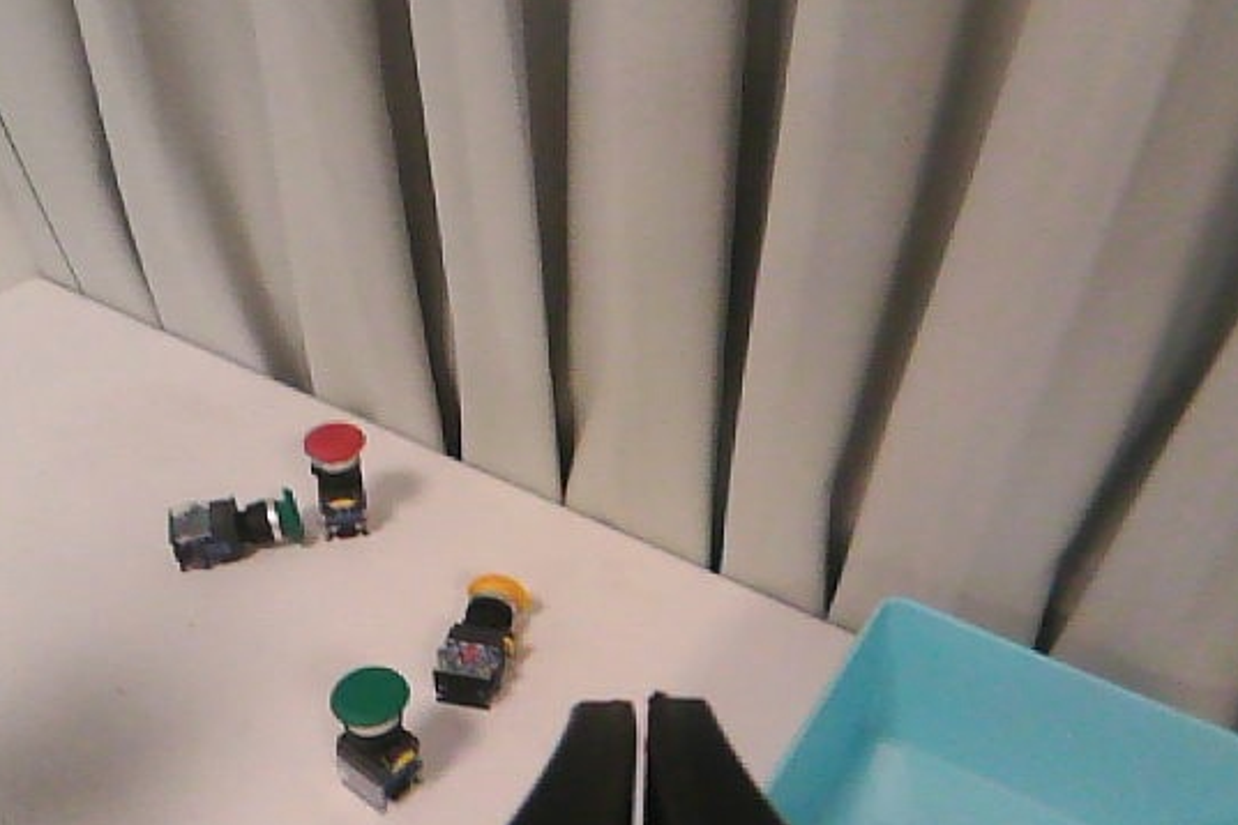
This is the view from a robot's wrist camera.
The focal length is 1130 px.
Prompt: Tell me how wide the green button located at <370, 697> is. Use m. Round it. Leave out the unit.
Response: 0.04

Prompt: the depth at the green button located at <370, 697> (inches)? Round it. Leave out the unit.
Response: 23

